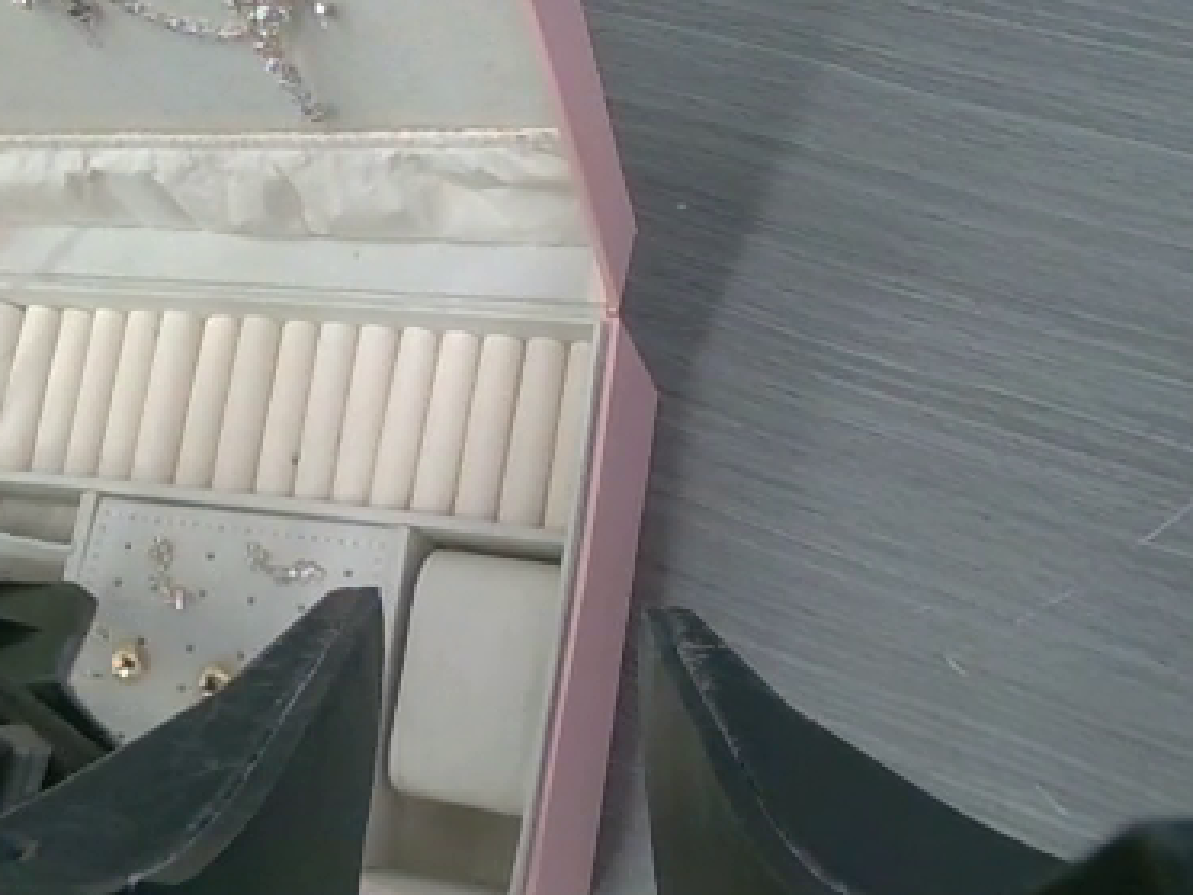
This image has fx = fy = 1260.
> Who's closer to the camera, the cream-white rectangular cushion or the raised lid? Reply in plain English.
Of the cream-white rectangular cushion and the raised lid, the shallower in depth is the raised lid.
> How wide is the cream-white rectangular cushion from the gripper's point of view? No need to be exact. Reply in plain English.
The cream-white rectangular cushion has a width of 0.04 metres.
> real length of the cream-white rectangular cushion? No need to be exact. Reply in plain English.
The estimate for the length of the cream-white rectangular cushion is 0.07 metres.
